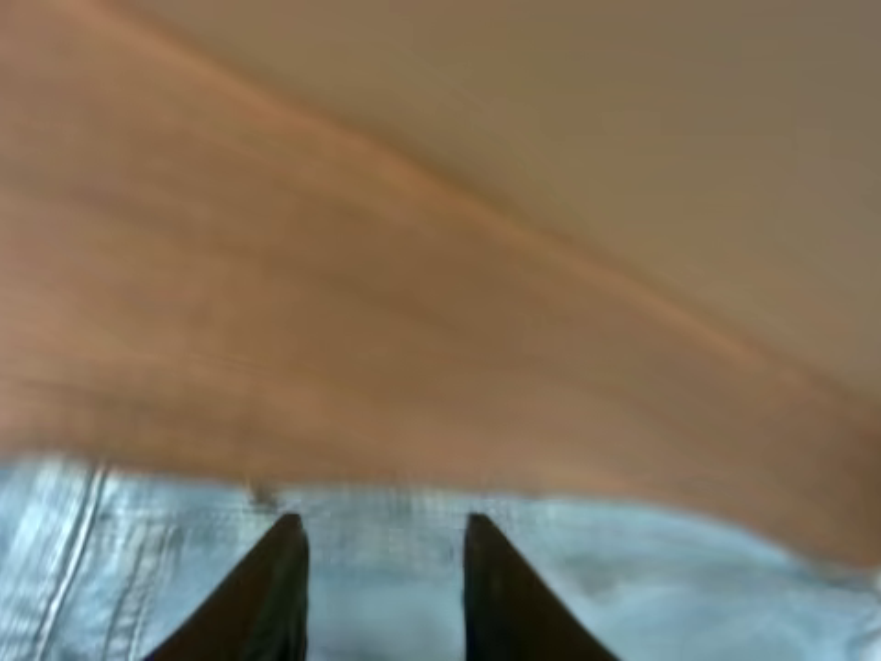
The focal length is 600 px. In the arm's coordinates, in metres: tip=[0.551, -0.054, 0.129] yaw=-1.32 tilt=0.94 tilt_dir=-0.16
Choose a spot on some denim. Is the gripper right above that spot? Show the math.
Denim: at (44, 559)
Going straight down, the gripper lands at: (190, 554)
Gap right in the image ≈ -0.046 m
Gap up in the image ≈ -0.003 m
Image right, in the arm's axes = (cos(yaw), sin(yaw)) = (cos(-1.32), sin(-1.32)) = (0.248, -0.969)
Image up, in the arm's axes = (-sin(yaw), cos(yaw)) = (0.969, 0.248)
Move = gap right · image right + gap up · image up = -0.046 · (0.248, -0.969) + (-0.003) · (0.969, 0.248) = (-0.014, 0.044) m
Target = tip + move = (0.551, -0.054) + (-0.014, 0.044) = (0.537, -0.010) m
Length of the move = √((-0.014)² + 0.044²) = 0.046 m
Lined up (within 0.02 m)? 0.046 ≥ 0.02, so no
